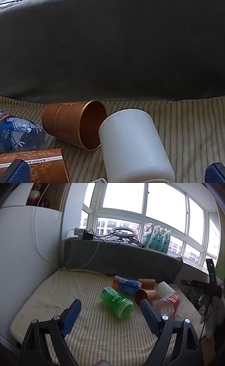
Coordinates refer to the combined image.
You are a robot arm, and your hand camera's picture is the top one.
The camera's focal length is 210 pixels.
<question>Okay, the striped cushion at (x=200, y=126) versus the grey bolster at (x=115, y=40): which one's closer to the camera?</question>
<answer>Of the striped cushion at (x=200, y=126) and the grey bolster at (x=115, y=40), nearest the camera position is the striped cushion.</answer>
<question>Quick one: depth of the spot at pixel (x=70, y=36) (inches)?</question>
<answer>The spot at pixel (x=70, y=36) is at a depth of 15.0 inches.</answer>
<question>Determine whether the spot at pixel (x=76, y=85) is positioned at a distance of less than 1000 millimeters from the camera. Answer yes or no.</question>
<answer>Yes.</answer>
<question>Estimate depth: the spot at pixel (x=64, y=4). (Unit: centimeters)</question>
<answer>The spot at pixel (x=64, y=4) is at a depth of 35.2 centimeters.</answer>
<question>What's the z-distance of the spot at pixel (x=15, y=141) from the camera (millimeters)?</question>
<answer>The spot at pixel (x=15, y=141) has a depth from the camera of 261 millimeters.</answer>
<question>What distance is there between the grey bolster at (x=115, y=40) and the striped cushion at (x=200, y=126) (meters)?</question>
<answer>The Euclidean distance from the grey bolster at (x=115, y=40) to the striped cushion at (x=200, y=126) measures 0.205 meters.</answer>
